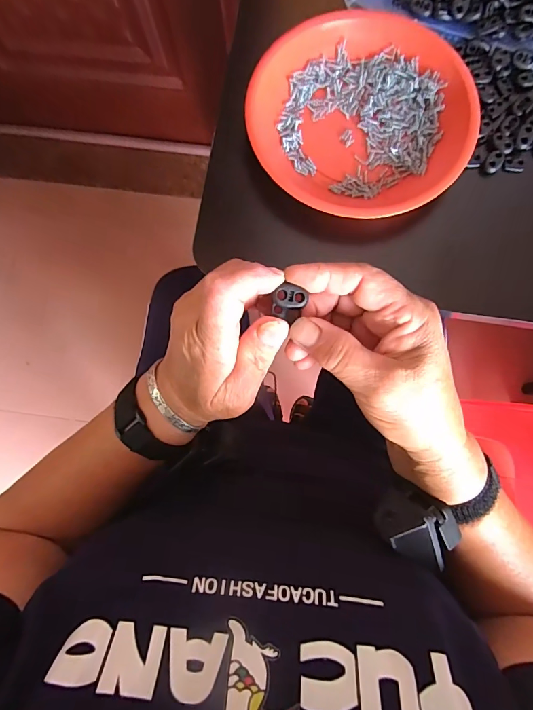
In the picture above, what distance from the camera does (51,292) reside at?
1179 millimetres

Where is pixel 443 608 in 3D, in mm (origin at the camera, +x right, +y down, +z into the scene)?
(98, 140, 205)

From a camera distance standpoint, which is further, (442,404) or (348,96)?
(348,96)

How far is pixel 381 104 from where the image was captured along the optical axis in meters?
0.348

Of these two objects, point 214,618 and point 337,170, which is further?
point 337,170

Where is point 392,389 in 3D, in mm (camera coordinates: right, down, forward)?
(67, 19, 199)

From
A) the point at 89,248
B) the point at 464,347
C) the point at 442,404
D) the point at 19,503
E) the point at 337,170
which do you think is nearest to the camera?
the point at 442,404

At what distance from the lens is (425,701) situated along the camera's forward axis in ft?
0.536

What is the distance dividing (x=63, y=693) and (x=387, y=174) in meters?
0.402

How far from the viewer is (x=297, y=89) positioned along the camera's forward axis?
1.151 ft

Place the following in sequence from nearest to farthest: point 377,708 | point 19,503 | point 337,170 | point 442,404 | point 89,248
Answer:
point 377,708 → point 442,404 → point 19,503 → point 337,170 → point 89,248

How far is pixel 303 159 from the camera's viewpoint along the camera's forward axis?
0.344 m

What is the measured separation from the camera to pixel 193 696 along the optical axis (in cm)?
16.3

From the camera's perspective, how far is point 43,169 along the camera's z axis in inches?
49.20

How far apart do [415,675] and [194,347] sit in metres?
0.191

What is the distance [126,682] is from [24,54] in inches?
51.15

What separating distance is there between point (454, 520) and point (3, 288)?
4.300 ft

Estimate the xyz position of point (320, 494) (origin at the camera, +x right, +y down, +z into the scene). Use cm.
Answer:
(4.1, 10.6, 28.4)

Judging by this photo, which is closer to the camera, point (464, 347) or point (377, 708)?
point (377, 708)

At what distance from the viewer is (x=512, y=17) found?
1.145 ft

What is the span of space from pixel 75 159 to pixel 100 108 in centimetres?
17.2

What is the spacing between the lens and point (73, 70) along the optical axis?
39.79 inches

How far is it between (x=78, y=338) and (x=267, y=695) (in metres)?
1.214
